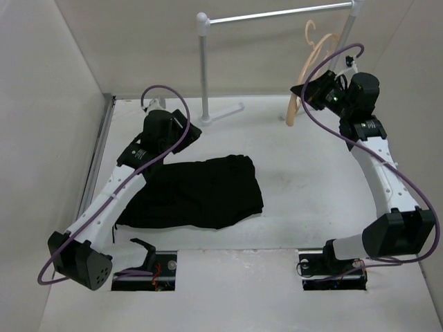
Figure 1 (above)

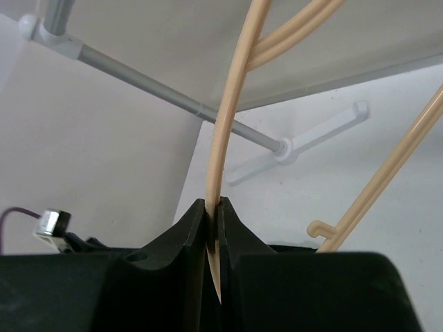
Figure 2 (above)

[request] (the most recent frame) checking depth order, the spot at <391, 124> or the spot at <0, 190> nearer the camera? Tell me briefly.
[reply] The spot at <391, 124>, I think.
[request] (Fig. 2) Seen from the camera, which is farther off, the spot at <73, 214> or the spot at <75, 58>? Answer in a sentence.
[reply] The spot at <73, 214> is deeper.
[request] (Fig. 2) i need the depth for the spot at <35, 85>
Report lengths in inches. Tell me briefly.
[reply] 28.5 inches or so.
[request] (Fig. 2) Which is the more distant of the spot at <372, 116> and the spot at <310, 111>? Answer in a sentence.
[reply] My answer is the spot at <310, 111>.
